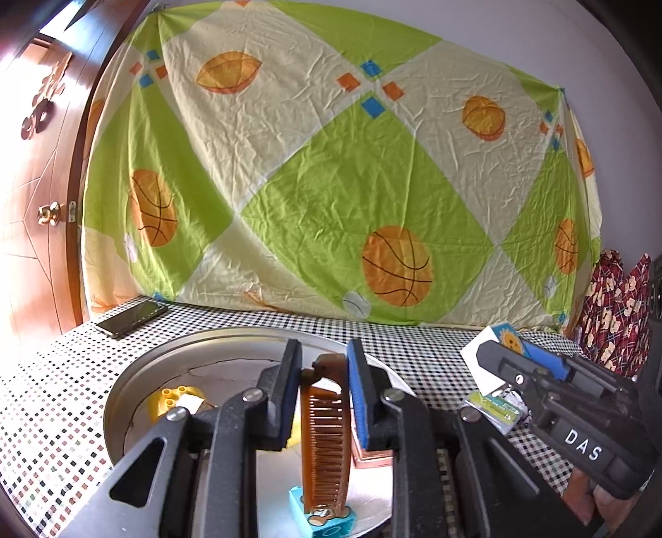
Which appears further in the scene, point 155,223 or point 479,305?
point 479,305

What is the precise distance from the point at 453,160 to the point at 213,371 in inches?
21.84

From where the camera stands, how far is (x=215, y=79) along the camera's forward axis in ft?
1.16

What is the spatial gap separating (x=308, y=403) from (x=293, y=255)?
0.39m

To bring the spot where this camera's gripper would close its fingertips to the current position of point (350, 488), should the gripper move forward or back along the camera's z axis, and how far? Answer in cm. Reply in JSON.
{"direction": "forward", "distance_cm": 2.6}

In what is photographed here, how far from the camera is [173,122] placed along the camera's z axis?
0.38 meters

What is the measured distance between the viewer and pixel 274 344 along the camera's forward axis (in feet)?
1.02

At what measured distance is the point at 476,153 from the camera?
417mm

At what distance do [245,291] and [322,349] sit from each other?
0.857ft

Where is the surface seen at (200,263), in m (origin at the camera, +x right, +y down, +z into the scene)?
(-0.248, -0.039, 0.467)

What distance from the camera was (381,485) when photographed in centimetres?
15.8

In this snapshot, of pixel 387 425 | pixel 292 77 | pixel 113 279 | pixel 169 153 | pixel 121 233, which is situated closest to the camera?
pixel 387 425

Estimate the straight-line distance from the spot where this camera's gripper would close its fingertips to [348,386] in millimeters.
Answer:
32

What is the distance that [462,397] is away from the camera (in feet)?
0.96

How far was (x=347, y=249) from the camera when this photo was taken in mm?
462

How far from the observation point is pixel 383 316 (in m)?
0.52

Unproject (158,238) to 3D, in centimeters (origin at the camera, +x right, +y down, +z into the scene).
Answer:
(-33.7, -9.1, 43.3)

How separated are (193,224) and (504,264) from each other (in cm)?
68.0

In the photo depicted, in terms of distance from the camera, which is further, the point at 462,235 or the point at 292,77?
the point at 462,235

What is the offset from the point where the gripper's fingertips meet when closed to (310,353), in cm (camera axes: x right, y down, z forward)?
(-1.5, 5.0, 16.5)

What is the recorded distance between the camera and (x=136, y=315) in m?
0.39

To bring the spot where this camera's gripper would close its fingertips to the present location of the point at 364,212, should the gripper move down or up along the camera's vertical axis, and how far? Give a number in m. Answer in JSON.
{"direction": "up", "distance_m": 0.163}

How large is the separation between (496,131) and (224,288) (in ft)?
2.31

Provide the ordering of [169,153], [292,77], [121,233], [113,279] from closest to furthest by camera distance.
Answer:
[292,77] → [169,153] → [121,233] → [113,279]

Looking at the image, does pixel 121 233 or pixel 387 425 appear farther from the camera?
pixel 121 233

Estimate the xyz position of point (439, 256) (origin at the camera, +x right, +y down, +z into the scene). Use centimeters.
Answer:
(23.2, -5.4, 47.0)

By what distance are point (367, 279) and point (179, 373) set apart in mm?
360
